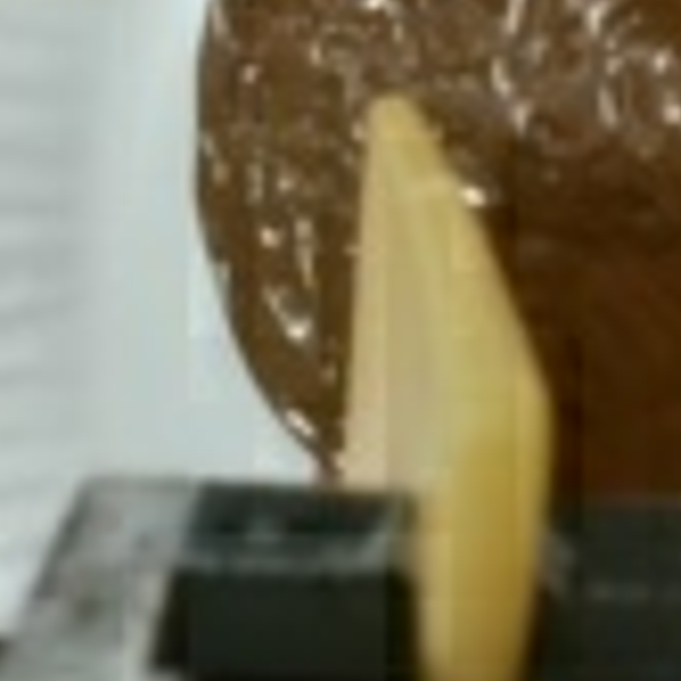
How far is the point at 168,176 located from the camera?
162 mm

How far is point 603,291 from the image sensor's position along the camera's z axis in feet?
0.348

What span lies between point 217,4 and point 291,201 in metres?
0.021

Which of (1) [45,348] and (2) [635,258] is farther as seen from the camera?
(1) [45,348]

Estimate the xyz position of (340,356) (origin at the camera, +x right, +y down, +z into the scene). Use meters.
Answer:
(0.000, 0.002, 0.124)

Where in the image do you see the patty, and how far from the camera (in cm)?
(660, 143), 10.2 cm

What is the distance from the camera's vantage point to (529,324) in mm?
110

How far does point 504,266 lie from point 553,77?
0.055 ft

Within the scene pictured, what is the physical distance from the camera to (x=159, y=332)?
0.544 ft

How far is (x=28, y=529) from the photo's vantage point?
0.558ft

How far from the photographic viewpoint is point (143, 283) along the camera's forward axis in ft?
0.543

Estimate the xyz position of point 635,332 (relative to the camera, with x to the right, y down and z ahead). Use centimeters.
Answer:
(2.5, -0.1, 10.5)

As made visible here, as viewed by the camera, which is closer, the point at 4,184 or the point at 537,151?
the point at 537,151

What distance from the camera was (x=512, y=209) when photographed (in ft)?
0.362

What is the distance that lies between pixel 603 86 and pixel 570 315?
0.019 meters

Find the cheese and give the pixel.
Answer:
(455,471)

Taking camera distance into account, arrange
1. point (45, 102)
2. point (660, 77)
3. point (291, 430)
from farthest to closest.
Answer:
point (45, 102)
point (291, 430)
point (660, 77)

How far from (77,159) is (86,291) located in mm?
17

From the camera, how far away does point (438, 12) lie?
0.371 feet
